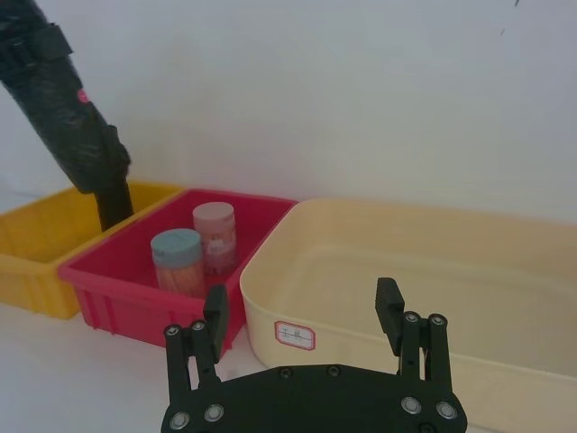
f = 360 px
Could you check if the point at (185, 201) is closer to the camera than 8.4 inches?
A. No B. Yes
A. No

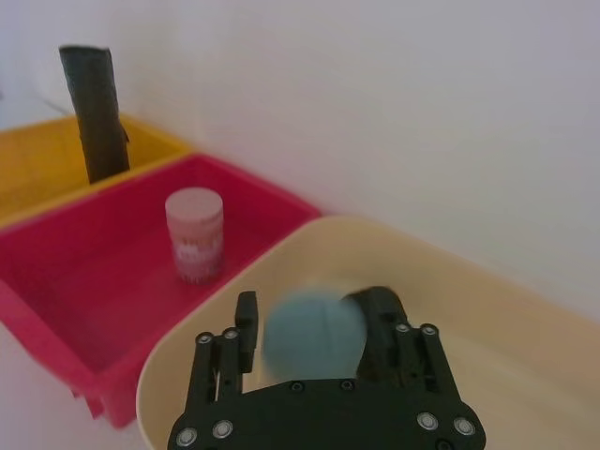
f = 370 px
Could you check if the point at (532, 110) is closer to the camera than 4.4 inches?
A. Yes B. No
B. No

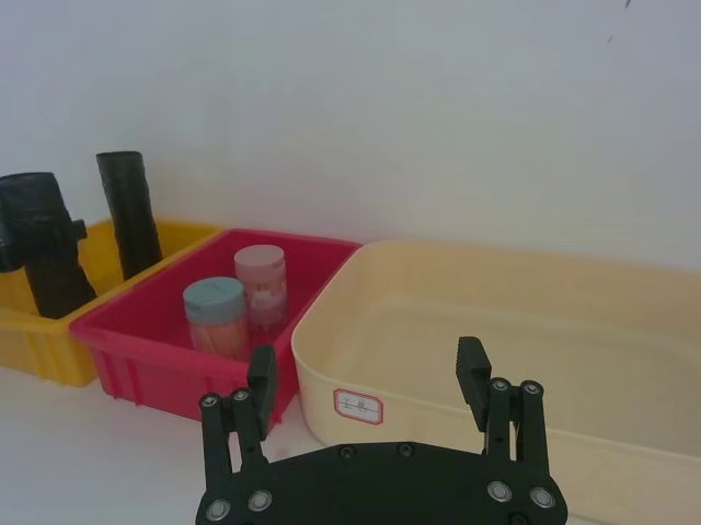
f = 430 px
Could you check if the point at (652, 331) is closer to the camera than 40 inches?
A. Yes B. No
A. Yes

